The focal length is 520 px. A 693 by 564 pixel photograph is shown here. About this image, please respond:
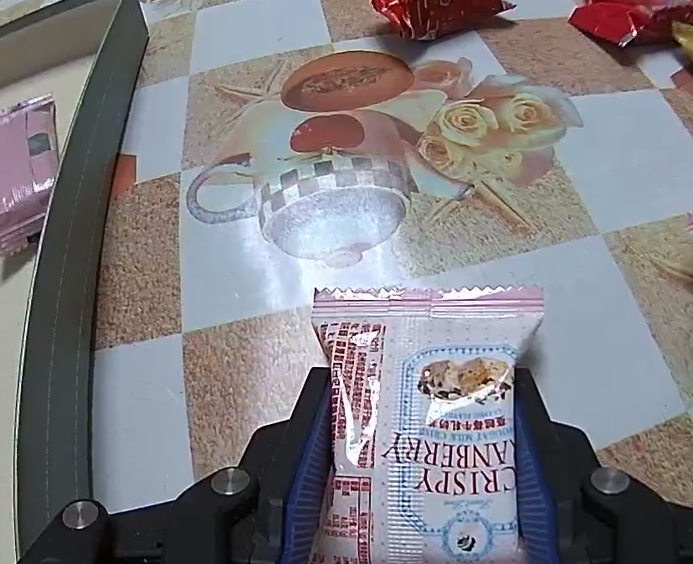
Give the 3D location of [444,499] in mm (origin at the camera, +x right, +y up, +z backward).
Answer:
(18, -43, -95)

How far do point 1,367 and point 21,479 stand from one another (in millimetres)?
67

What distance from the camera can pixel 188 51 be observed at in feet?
0.720

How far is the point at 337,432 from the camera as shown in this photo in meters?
0.106

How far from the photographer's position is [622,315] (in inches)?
5.16

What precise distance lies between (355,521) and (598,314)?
3.44 inches

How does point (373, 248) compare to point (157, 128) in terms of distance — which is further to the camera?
point (157, 128)

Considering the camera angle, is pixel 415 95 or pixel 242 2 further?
pixel 242 2

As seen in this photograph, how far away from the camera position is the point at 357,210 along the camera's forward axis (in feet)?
0.522

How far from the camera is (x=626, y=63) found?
18.9 cm

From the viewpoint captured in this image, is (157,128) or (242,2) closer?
(157,128)

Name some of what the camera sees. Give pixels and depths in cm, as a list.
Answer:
- open grey box (95, 152): 16.1 cm
- pink bar (18, 169): 16.1 cm

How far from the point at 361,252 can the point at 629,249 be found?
0.275ft

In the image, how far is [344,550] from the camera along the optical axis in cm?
9.5

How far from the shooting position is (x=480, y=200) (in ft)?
0.516

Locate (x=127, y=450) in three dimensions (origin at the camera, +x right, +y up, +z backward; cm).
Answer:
(-6.1, -4.6, -12.6)

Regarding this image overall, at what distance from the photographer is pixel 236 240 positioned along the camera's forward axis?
15.8cm

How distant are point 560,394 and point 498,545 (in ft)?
0.156
